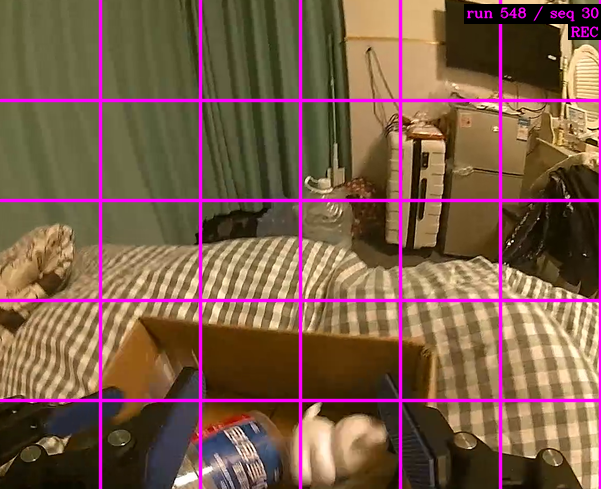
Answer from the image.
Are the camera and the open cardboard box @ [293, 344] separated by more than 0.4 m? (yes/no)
no
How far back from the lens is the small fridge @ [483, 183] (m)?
1.43 m
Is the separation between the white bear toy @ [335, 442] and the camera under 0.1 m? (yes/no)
no
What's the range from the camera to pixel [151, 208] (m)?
1.50 m
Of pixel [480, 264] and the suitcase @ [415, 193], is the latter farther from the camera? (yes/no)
yes
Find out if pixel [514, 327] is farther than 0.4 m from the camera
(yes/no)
no
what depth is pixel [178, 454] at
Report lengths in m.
0.08 m
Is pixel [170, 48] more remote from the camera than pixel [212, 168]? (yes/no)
no
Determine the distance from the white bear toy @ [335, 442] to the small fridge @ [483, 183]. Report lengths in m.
1.60 m
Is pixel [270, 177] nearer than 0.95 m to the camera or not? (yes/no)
no
